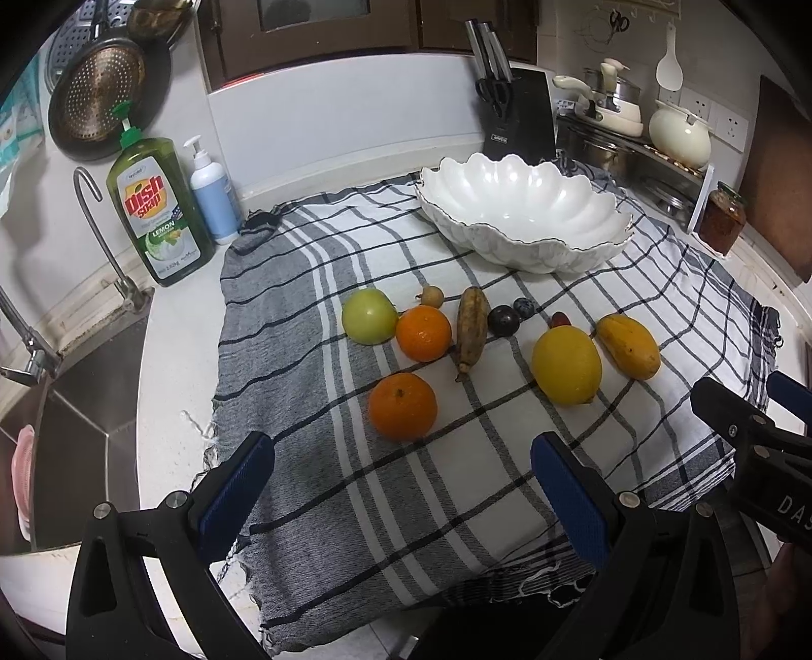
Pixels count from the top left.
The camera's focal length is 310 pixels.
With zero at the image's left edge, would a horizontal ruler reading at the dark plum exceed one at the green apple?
yes

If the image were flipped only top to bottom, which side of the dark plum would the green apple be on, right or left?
left

